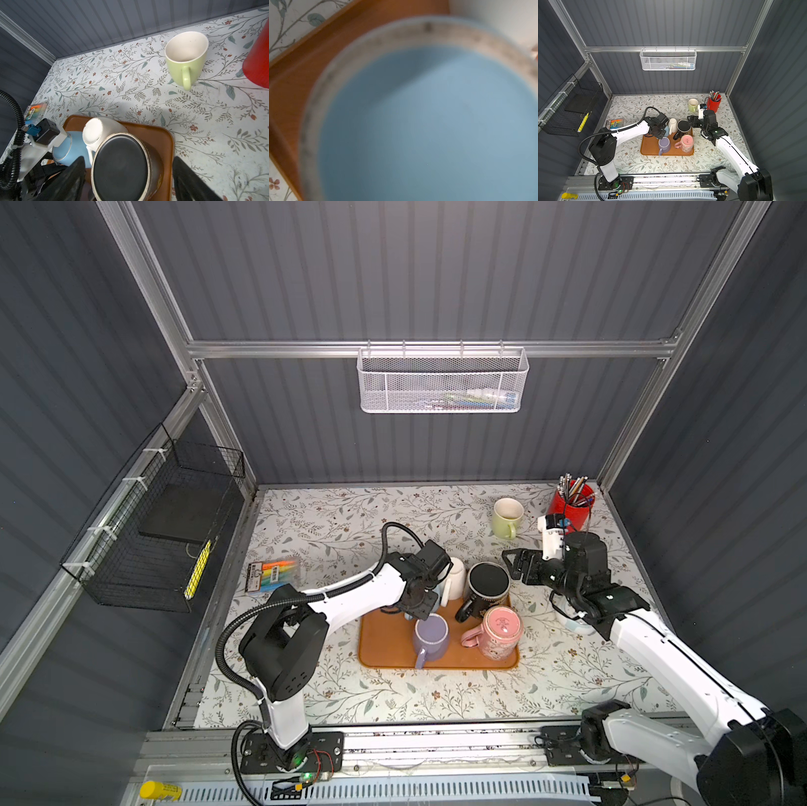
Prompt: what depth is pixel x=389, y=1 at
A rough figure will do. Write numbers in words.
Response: Thirteen centimetres

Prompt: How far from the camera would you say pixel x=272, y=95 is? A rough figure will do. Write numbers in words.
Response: Eighteen centimetres

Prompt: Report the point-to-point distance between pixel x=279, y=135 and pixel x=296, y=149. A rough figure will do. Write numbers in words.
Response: Two centimetres

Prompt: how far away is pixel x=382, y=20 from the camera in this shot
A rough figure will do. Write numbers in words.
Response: Fourteen centimetres

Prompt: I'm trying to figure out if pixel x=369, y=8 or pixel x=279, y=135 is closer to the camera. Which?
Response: Pixel x=369, y=8

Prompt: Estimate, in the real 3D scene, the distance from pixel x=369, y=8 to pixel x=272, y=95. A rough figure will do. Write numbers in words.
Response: Eleven centimetres

